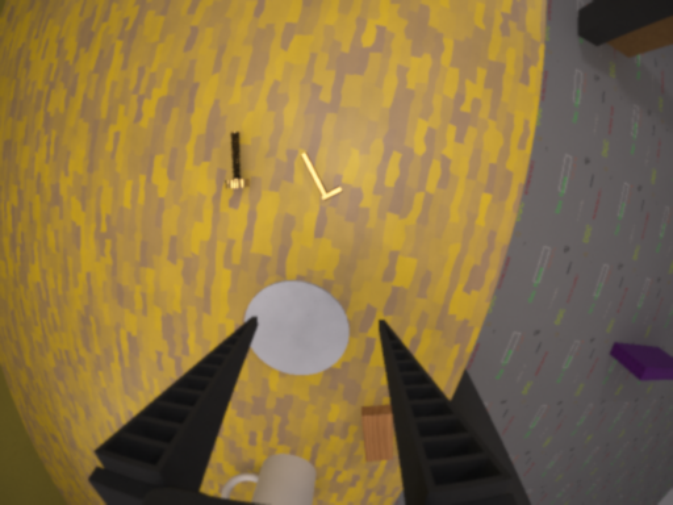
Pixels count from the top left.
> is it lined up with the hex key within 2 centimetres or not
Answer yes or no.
No
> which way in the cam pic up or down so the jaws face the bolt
Go up.
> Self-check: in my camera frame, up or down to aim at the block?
In the picture, down.
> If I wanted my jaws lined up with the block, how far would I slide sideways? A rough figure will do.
5 centimetres to the right or so.
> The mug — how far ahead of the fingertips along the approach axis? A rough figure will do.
Roughly 7 centimetres ahead of the tips.
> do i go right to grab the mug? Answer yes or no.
No
